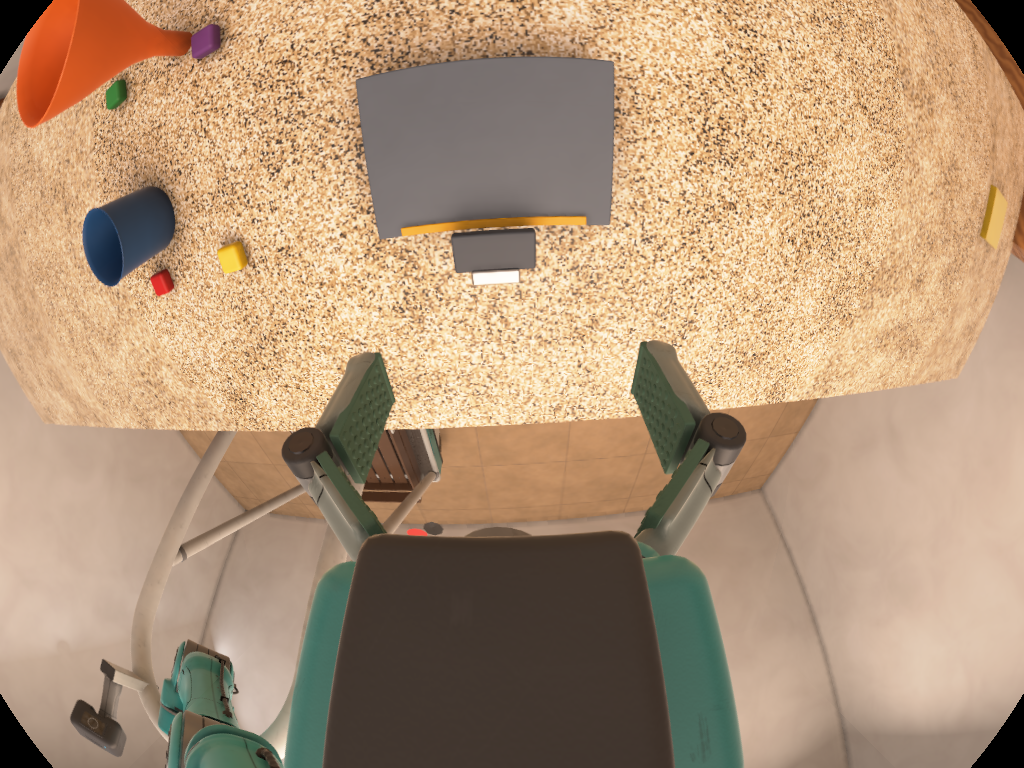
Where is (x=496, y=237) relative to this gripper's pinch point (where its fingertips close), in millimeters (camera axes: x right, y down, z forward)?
(-10, -97, 101)

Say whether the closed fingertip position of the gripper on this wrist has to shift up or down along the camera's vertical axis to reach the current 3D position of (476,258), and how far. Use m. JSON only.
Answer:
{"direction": "up", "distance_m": 0.085}

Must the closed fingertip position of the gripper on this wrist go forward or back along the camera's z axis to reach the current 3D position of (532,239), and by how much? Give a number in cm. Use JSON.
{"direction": "forward", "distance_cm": 10.3}

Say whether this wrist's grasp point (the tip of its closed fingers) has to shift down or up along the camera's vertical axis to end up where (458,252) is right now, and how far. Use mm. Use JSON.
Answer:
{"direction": "up", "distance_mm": 89}

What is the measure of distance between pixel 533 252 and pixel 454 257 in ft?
0.187

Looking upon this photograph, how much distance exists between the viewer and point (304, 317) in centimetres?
34.8

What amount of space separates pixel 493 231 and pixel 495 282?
0.126 feet

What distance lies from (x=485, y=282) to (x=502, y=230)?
0.041 metres

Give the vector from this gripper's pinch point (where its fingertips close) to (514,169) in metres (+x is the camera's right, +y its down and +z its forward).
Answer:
(0.002, -0.146, 0.088)

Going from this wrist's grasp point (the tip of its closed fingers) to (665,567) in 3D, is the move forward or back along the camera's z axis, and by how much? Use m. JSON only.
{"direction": "back", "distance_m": 0.086}

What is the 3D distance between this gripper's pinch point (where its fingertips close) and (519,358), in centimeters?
26.0

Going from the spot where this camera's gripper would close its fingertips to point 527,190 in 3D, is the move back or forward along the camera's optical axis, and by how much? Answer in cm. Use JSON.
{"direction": "forward", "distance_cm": 9.8}

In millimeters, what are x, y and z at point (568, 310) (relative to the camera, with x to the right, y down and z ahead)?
(57, -75, 359)

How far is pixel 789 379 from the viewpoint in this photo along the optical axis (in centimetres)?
43.0

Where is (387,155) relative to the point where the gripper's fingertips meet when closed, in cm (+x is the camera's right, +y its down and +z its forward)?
(-8.8, -15.8, 7.5)

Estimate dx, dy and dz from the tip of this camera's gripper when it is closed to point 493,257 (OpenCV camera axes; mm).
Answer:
(-13, -86, 112)

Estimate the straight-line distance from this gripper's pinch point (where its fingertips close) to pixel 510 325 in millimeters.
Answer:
239

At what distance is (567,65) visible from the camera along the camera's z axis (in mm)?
174

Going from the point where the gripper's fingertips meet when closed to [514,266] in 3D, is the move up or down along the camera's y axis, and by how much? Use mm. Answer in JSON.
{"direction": "up", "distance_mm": 80}

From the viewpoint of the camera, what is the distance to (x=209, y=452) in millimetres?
774
